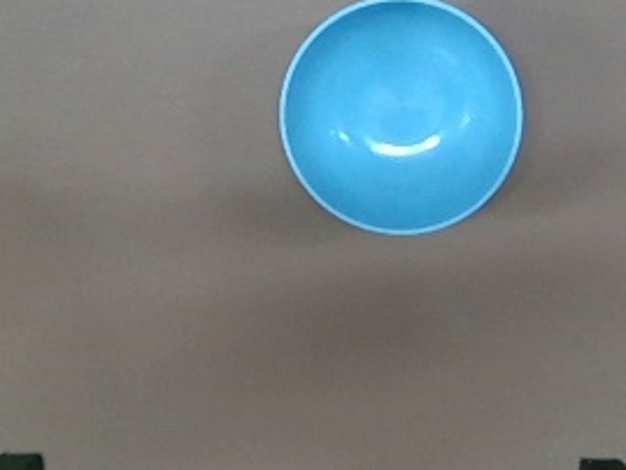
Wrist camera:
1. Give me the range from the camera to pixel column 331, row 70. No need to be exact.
20 inches
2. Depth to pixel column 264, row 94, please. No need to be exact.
22 inches
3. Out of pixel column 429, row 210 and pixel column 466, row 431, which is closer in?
pixel column 429, row 210
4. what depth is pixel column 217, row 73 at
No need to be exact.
22 inches
